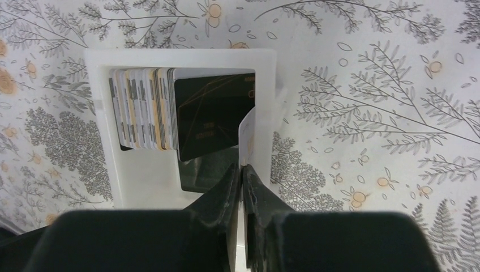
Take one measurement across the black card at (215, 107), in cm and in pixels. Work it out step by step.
Physical size ≈ 5.0 cm
Edges: (214, 76), (218, 150)
Size in the image = sqrt((218 - 214)^2 + (150 - 76)^2) = 74 px
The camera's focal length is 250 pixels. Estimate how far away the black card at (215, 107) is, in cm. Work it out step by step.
Depth = focal length * physical size / size in the image = 250 * 5.0 / 74 = 16.9 cm
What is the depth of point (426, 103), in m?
0.181
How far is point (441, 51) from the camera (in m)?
0.168
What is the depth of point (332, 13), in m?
0.177
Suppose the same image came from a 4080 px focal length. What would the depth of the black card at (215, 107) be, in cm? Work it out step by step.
Depth = focal length * physical size / size in the image = 4080 * 5.0 / 74 = 275.7 cm
